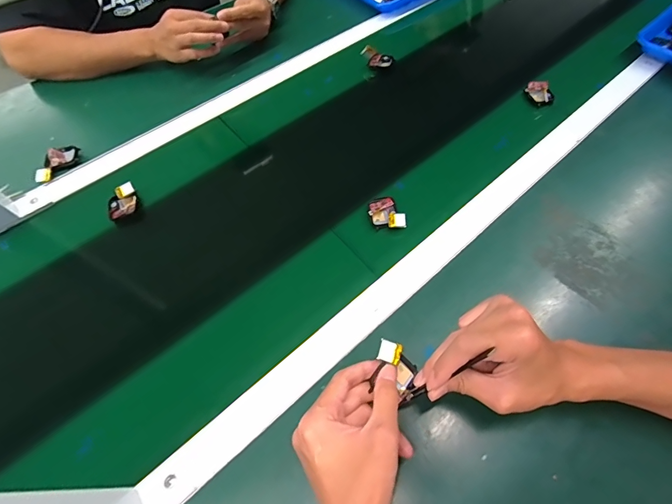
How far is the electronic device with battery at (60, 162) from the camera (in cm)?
56.2
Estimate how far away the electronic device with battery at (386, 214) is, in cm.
49.7
